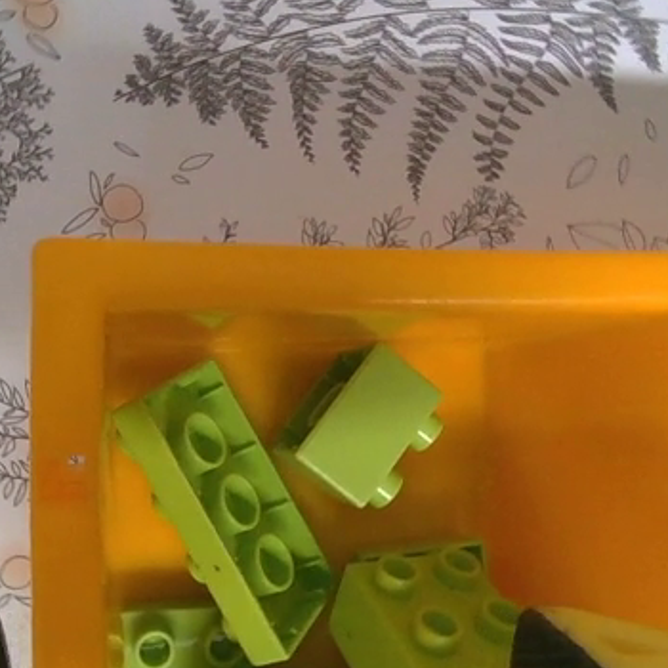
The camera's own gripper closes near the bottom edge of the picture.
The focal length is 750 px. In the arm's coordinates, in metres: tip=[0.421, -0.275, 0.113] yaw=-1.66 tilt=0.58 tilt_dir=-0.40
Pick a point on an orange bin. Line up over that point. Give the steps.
Orange bin: pixel (592, 457)
Going straight down, the gripper lands at: (199, 567)
Offset right in the image ≈ 0.080 m
Offset up in the image ≈ 0.021 m
Image right, in the arm's axes = (cos(yaw), sin(yaw)) = (cos(-1.66), sin(-1.66)) = (-0.089, -0.996)
Image up, in the arm's axes = (-sin(yaw), cos(yaw)) = (0.996, -0.089)
Move = offset right * image right + offset up * image up = 0.080 * (-0.089, -0.996) + 0.021 * (0.996, -0.089) = (0.014, -0.082) m
Target = tip + move = (0.421, -0.275) + (0.014, -0.082) = (0.435, -0.357) m
Length of the move = sqrt(0.014^2 + (-0.082)^2) = 0.083 m
Lined up before the move (within 0.02 m)? 0.083 >= 0.02, so no
